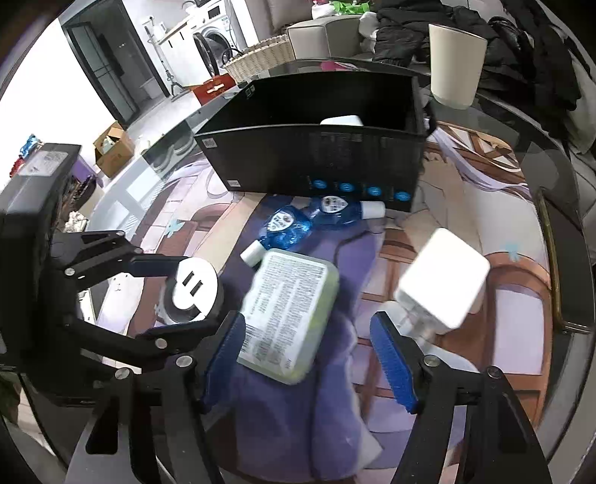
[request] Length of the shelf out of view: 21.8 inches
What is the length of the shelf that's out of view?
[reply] The shelf that's out of view is 21.8 inches long.
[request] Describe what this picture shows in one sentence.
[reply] A black robot gripper with blue pads reaches over a table covered with an illustrated mat, which holds a black box, small blue bottles, a labelled container and other small items.
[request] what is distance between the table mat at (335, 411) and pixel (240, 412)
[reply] Approx. 2.5 inches.
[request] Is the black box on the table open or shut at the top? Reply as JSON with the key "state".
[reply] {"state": "open"}
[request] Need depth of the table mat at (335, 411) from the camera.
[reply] Approx. 4.3 inches.
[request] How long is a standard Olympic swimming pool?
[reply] A standard Olympic swimming pool is 50 metres long.
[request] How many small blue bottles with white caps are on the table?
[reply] Two bottles
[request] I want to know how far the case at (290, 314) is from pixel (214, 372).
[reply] Approx. 2.5 inches.
